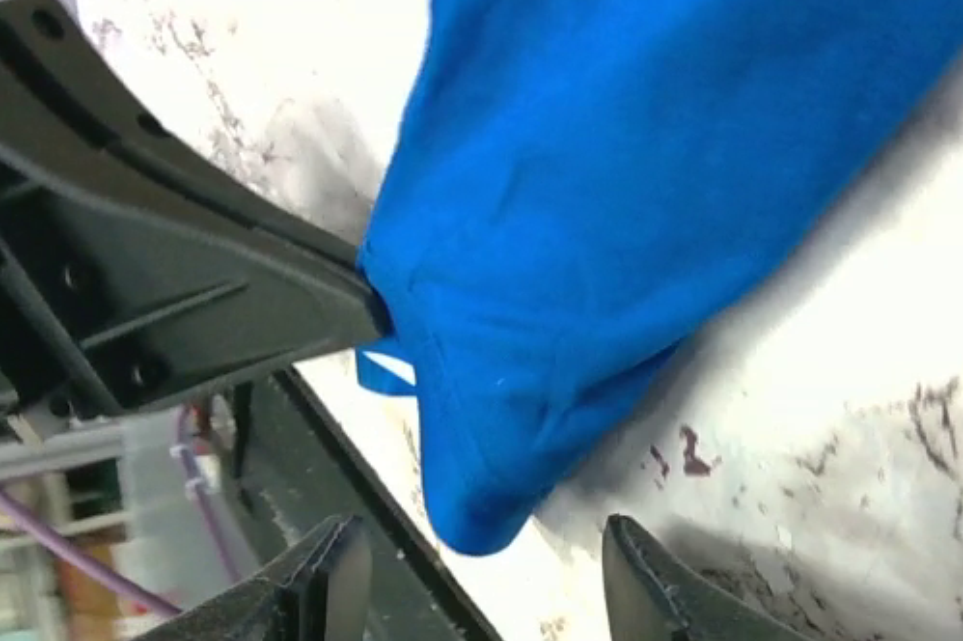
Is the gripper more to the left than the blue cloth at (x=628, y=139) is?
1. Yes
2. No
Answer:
1
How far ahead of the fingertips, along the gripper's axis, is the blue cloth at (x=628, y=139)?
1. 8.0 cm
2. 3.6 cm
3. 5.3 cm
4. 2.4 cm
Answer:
4
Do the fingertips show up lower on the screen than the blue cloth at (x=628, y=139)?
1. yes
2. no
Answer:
1
